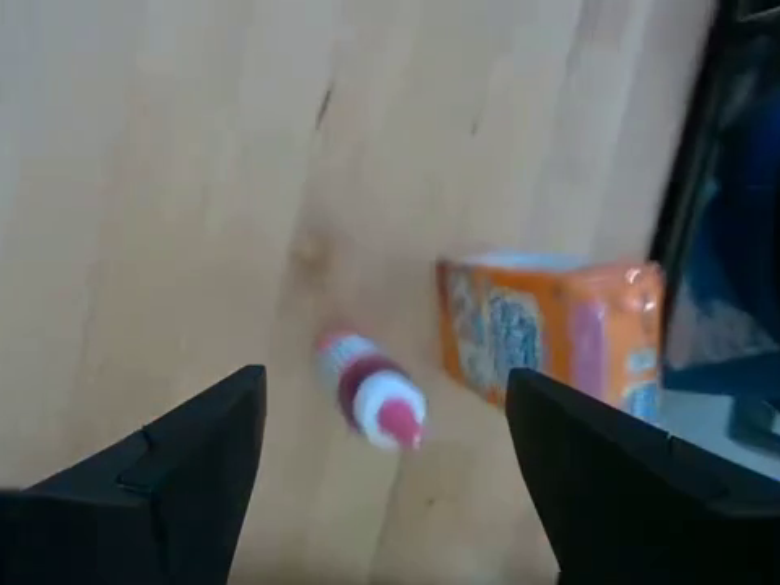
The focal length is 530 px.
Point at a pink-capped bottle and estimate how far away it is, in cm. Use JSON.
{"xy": [381, 395], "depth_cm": 21.5}
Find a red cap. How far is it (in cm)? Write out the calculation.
Pixel: (398, 423)
Endpoints: (383, 404), (420, 441)
Span in pixels = √((420 - 383)² + (441 - 404)²) = 52 px
Actual span ≈ 2.0 cm
Distance = focal length × actual span / span in pixels = 530 × 2.0 / 52 = 20.4 cm
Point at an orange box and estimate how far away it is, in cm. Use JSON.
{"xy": [556, 316], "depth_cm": 21.0}
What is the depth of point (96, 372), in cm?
27.6
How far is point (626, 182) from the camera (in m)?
0.336
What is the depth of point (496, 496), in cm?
34.5
